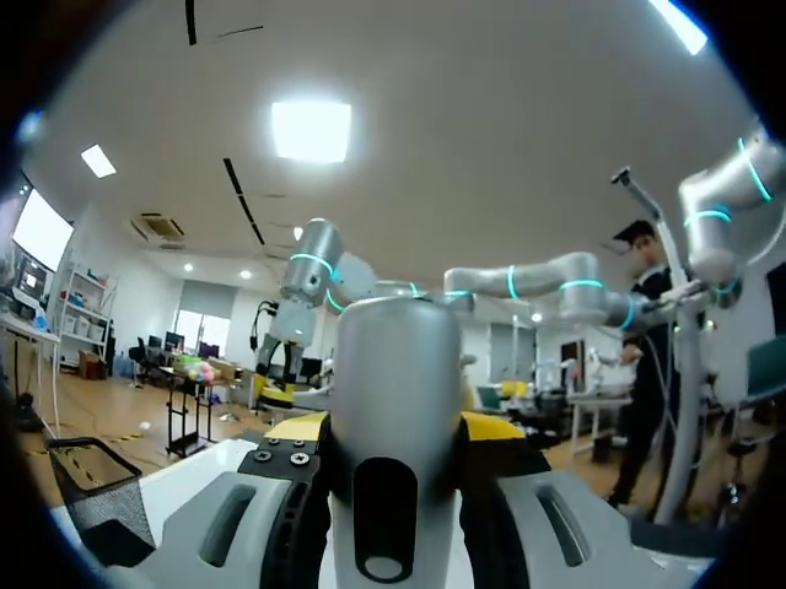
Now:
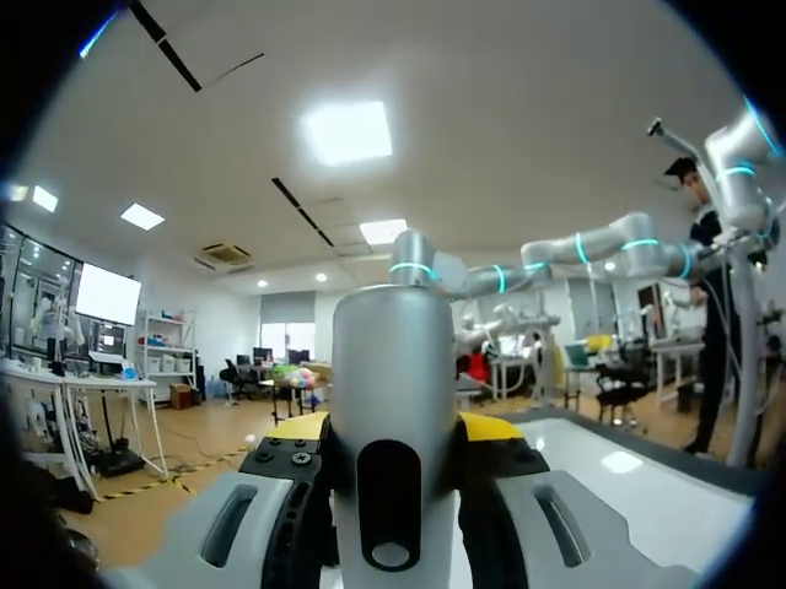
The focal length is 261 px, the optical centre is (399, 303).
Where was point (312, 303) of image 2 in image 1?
[232, 299]
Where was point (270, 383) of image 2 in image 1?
[171, 371]
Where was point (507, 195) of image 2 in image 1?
[447, 231]
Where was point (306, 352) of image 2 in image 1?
[216, 348]
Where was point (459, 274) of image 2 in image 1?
[366, 282]
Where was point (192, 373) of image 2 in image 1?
[103, 344]
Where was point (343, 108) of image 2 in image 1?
[312, 102]
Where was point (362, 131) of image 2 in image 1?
[323, 131]
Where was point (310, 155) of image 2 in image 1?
[266, 143]
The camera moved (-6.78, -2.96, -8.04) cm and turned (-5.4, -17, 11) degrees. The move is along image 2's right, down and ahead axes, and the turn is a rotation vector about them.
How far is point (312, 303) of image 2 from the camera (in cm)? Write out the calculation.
In image 1: (232, 299)
Lens distortion: too large to triangulate
Depth by eye ≈ 549.5 cm
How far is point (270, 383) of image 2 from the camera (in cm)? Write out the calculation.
In image 1: (171, 371)
Lens distortion: too large to triangulate
Depth by eye ≈ 204.8 cm
